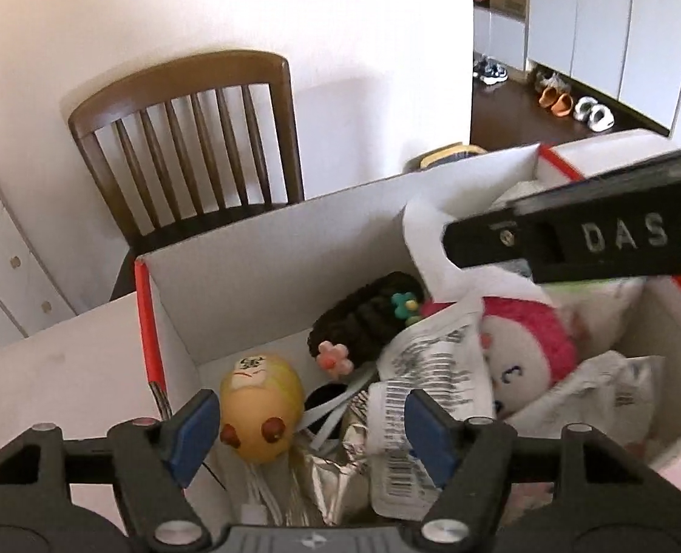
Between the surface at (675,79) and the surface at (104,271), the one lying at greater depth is the surface at (675,79).
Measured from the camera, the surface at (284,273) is 27.8 centimetres away.
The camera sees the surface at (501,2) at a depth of 218.4 centimetres.
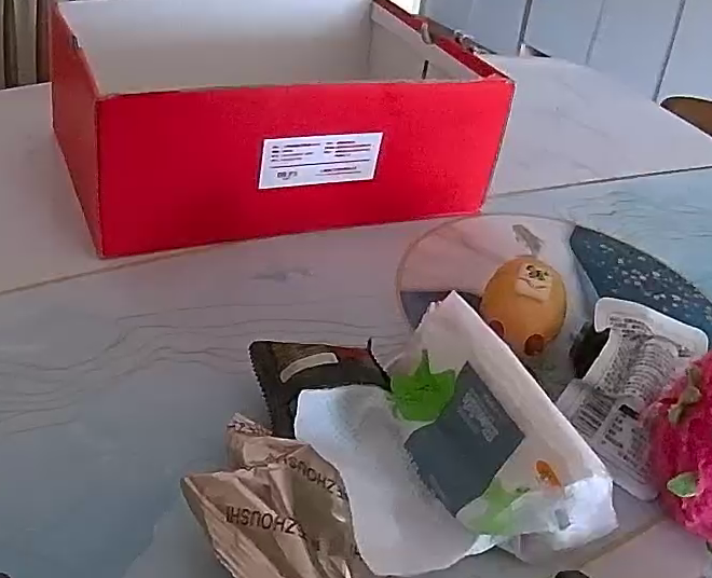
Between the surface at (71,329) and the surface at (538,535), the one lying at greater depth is the surface at (71,329).
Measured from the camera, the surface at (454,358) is 34.9 centimetres away.
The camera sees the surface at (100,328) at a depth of 42.0 centimetres.
